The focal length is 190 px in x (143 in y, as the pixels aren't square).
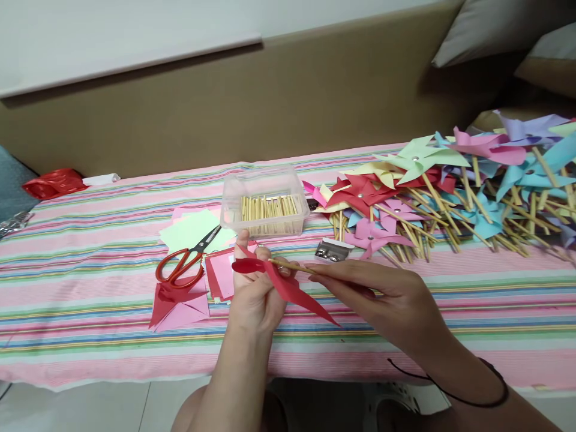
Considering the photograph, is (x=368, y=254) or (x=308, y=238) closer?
(x=368, y=254)

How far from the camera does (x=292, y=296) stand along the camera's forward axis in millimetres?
141

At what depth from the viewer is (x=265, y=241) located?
0.434 meters

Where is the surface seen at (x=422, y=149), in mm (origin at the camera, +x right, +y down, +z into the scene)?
(214, -145, 364)

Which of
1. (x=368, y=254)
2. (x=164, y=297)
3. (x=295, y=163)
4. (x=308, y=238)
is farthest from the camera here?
(x=295, y=163)

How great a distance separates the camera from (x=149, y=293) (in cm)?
32.7

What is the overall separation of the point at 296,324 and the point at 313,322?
1.05 inches

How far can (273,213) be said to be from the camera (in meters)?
0.466

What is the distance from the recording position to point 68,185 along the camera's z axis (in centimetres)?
57.0

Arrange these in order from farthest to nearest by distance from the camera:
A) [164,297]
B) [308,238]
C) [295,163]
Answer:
[295,163], [308,238], [164,297]

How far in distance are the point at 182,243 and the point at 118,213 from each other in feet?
1.002

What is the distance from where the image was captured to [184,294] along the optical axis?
32.8 centimetres

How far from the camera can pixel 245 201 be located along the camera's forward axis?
489 millimetres

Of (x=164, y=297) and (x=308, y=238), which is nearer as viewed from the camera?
(x=164, y=297)

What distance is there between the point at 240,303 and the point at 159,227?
1.236 ft

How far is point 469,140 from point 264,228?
0.379 meters

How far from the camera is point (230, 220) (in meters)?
0.446

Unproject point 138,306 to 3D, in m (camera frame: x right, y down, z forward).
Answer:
(-0.276, 0.223, 0.309)

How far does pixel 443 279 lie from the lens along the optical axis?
14.54 inches

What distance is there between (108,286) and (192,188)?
394 millimetres

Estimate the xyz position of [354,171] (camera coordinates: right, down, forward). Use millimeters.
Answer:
(128, -117, 416)

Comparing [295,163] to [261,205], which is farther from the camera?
[295,163]

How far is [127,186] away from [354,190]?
723 millimetres
